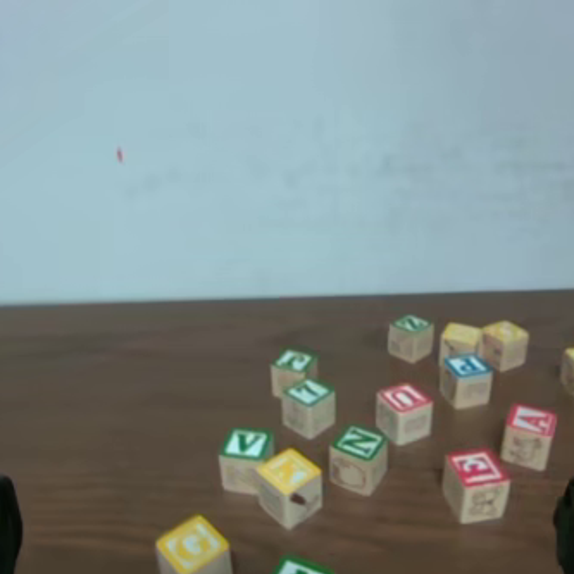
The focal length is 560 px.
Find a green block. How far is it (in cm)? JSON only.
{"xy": [361, 442], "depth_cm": 37.0}
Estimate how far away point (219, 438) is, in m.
0.428
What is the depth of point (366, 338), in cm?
55.4
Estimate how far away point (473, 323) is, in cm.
57.0
